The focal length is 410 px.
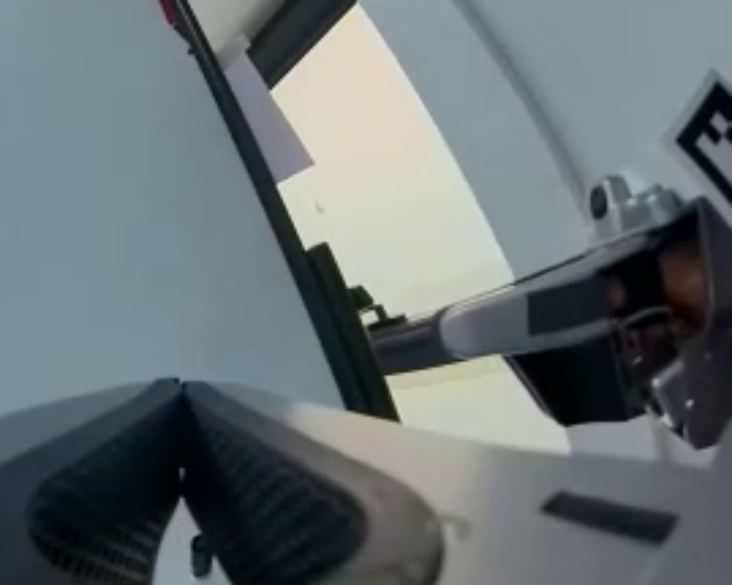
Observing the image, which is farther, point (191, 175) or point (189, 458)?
point (191, 175)

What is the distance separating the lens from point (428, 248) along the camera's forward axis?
0.98 m

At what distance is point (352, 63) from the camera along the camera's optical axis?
89.1 centimetres

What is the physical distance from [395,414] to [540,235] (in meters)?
0.28

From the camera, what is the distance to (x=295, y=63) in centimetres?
97.2

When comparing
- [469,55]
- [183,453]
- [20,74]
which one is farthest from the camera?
[469,55]

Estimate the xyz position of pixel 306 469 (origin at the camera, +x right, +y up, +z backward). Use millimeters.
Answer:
(-9, -32, -75)

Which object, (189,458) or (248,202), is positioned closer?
(189,458)

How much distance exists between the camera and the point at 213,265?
0.35 metres

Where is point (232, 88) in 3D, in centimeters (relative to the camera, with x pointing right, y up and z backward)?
(-12.6, 21.0, -37.5)

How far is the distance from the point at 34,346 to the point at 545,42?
671mm

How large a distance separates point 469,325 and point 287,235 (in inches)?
8.18

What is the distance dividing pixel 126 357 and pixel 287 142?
0.858ft

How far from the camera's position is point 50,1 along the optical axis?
0.30 metres

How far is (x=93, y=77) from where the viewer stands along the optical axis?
32.0 centimetres

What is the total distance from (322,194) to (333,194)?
0.116 ft

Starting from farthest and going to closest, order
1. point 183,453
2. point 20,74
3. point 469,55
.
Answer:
point 469,55
point 20,74
point 183,453

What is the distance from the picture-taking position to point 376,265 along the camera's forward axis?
1.07 metres

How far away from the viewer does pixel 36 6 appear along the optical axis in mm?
293

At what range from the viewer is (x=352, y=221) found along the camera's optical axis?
1.06 meters

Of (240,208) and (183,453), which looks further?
(240,208)

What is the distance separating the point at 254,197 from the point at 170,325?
5.60 inches

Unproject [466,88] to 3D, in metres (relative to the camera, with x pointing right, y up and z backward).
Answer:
(0.142, 0.245, -0.508)
